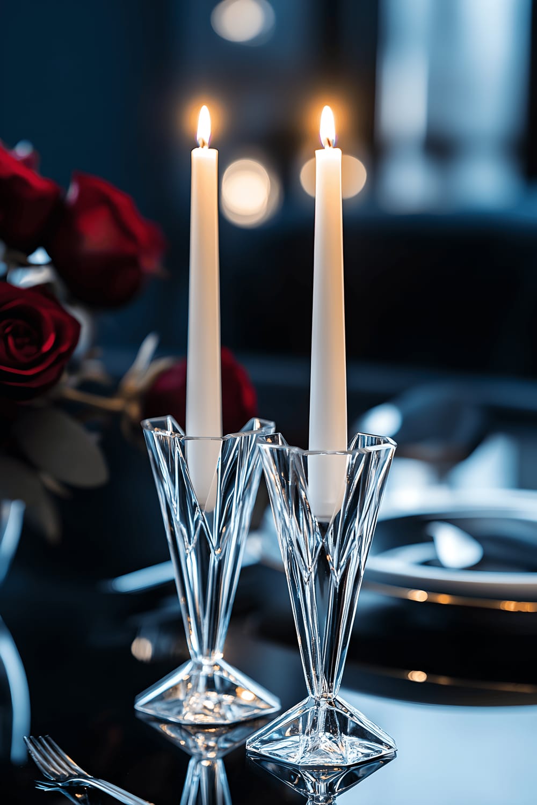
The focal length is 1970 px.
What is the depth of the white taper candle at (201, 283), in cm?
122.9
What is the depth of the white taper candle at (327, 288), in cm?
116.7
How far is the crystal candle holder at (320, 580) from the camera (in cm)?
118.3
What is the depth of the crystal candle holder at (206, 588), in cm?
125.0
